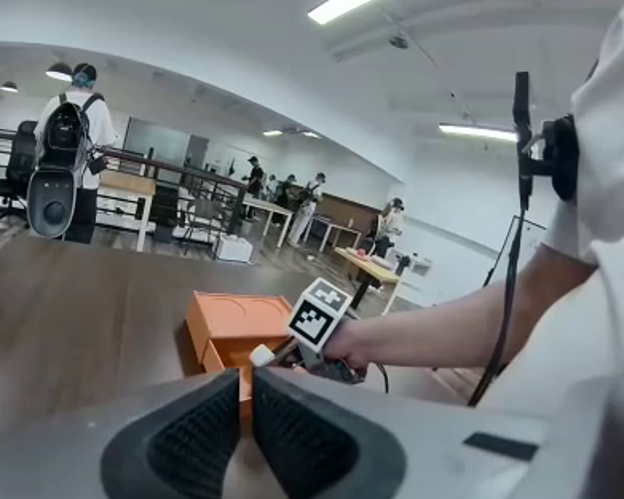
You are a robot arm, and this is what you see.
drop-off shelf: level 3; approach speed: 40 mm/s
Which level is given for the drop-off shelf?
Level 3
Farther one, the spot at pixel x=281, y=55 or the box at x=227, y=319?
The spot at pixel x=281, y=55
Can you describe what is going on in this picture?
A wide-angle view from a gripper shows a person's arm reaching toward a tabletop, with a device carrying a black-and-white marker cube at the hand. The setting is a large white room with ceiling lights. Several other people stand among tables in the background, and at least one wears a backpack.
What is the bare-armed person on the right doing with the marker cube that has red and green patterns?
The patterns on the cube are black and white, not red and green, and it is on a device at the person's hand.
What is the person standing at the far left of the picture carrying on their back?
They are carrying a black backpack.
